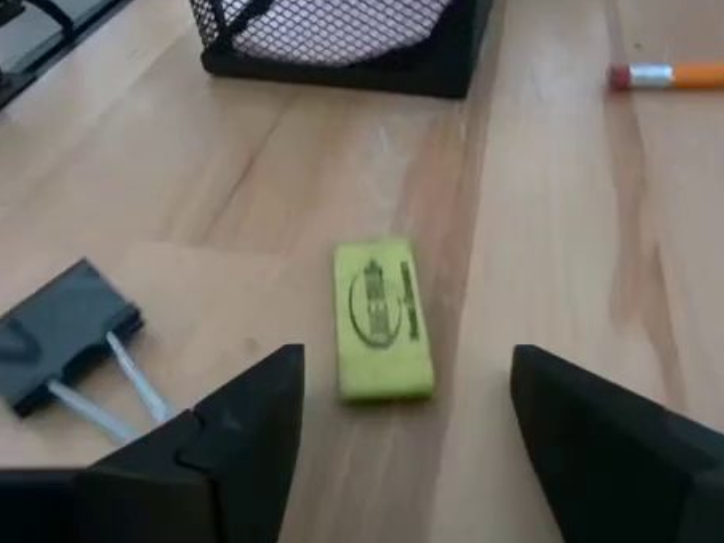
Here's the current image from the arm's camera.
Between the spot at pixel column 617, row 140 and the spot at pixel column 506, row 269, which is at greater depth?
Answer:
the spot at pixel column 617, row 140
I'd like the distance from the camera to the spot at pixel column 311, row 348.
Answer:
12 cm
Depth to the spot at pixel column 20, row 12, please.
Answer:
22 cm
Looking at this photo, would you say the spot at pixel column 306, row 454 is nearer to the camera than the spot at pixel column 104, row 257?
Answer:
yes
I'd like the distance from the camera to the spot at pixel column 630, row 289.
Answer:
13 cm
